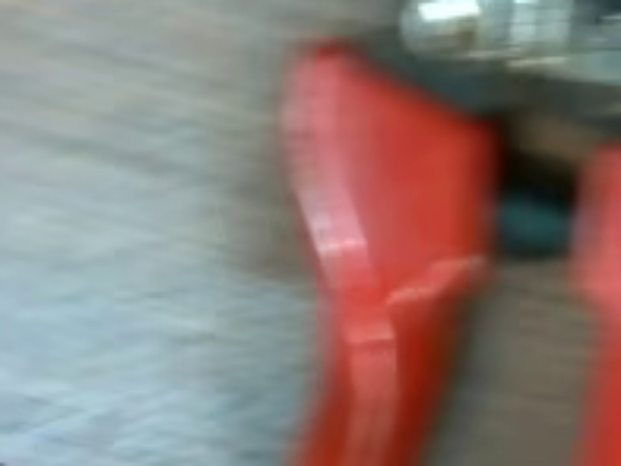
the spot at pixel (343, 461) depth (from camera): 11.6 cm
camera-to-spot at pixel (581, 172) distance: 10.6 cm
depth to the spot at pixel (289, 464): 13.9 cm
range to the spot at pixel (384, 248): 10.7 cm
depth of the spot at pixel (597, 96): 10.1 cm
lens-to-spot at pixel (150, 448) distance: 14.3 cm
